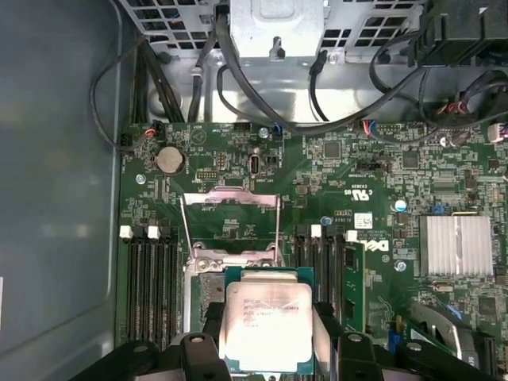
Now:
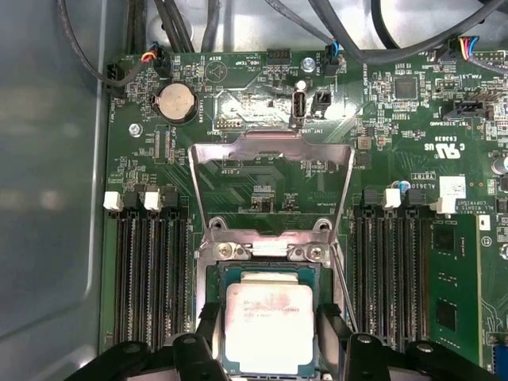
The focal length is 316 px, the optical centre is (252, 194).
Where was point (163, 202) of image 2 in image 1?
[161, 232]
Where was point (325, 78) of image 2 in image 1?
[275, 142]
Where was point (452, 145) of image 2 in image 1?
[364, 191]
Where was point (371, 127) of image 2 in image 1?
[307, 178]
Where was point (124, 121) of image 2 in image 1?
[132, 172]
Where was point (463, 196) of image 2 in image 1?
[371, 227]
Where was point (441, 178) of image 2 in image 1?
[355, 214]
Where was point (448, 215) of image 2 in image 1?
[351, 242]
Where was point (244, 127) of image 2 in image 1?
[218, 177]
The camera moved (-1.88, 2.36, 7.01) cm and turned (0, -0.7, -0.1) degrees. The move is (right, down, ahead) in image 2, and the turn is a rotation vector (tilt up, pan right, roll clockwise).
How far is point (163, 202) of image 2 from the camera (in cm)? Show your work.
Match in image 1: (161, 232)
Lens distortion: small
Corrected for the turn = (161, 232) rotated by (0, 0.7, 0.1) degrees = (165, 232)
Disparity in y = 232 - 202 = 30 px
Pixels from centre = 232 - 194 = 38 px
Depth = (focal length * move down - pixels from centre * move ahead) / disparity = (316 * 2.36 - 38 * 7.01) / 30 = (745.76 - 266.38) / 30 = 479.38 / 30 = 16.0 cm
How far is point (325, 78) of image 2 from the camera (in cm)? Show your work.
Match in image 1: (275, 142)
Lens distortion: small
Corrected for the turn = (275, 142) rotated by (0, 0.7, 0.1) degrees = (279, 142)
Disparity in y = 142 - 78 = 64 px
Pixels from centre = 142 - 194 = -52 px
Depth = (focal length * move down - pixels from centre * move ahead) / disparity = (316 * 2.36 - (-52) * 7.01) / 64 = (745.76 - (-364.52)) / 64 = 1110.28 / 64 = 17.3 cm
